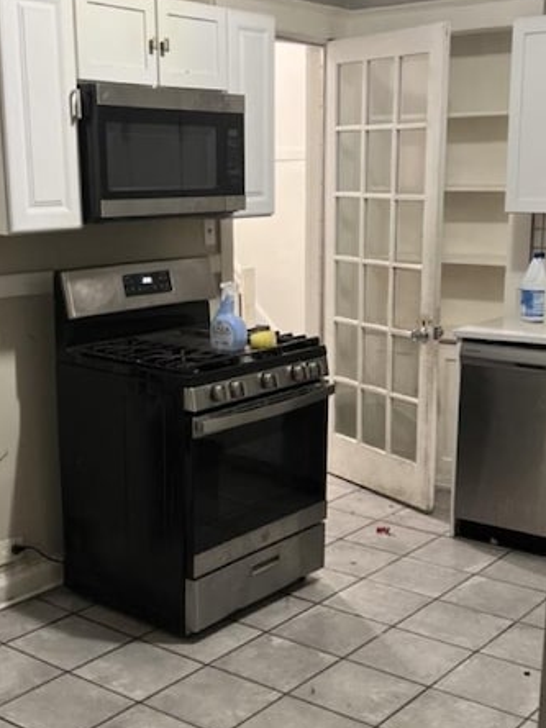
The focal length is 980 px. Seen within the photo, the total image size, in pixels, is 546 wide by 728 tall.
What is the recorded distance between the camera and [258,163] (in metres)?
3.73

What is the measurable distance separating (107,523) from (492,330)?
65.1 inches

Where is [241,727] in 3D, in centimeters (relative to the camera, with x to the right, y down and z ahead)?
(-8, 98, 262)

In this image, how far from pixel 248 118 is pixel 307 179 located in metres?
1.20

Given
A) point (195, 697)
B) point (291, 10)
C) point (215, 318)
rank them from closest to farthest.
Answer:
point (195, 697) → point (215, 318) → point (291, 10)

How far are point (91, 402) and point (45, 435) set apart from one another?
326 millimetres

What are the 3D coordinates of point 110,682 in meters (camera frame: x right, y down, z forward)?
(-0.48, 0.94, 2.85)

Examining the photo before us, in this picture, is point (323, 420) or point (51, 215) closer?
point (51, 215)

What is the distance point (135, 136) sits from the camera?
3147 millimetres

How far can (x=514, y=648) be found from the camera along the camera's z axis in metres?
3.10

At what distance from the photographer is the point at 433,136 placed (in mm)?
4082

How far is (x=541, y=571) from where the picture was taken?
3.72 metres

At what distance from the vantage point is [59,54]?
9.64ft

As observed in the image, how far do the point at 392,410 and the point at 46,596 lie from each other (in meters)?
1.80

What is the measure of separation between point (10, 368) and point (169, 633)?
1.03 metres

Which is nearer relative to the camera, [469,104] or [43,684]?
[43,684]

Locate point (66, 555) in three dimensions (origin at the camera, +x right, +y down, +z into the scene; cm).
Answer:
(-74, 69, 347)

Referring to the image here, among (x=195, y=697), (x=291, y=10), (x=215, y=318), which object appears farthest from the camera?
(x=291, y=10)

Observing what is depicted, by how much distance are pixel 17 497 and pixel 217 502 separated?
76cm

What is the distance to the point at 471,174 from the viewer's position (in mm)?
4508

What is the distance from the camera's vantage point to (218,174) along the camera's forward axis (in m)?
3.46

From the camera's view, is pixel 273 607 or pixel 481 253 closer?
pixel 273 607

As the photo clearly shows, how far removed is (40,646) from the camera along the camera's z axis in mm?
3065
